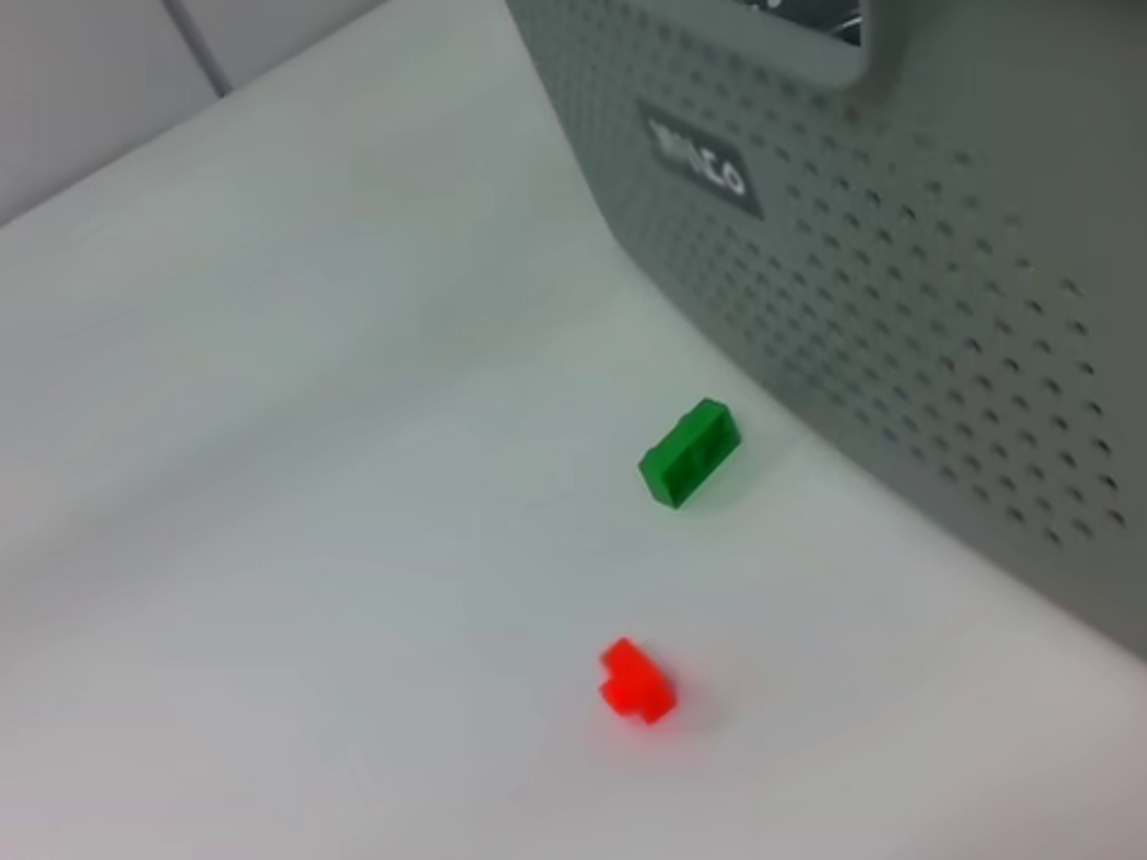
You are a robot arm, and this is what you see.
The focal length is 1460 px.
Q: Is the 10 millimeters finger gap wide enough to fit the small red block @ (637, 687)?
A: No.
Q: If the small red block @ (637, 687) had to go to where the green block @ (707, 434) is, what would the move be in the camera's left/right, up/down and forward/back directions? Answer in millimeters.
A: 27 to the right / 60 up / 58 forward
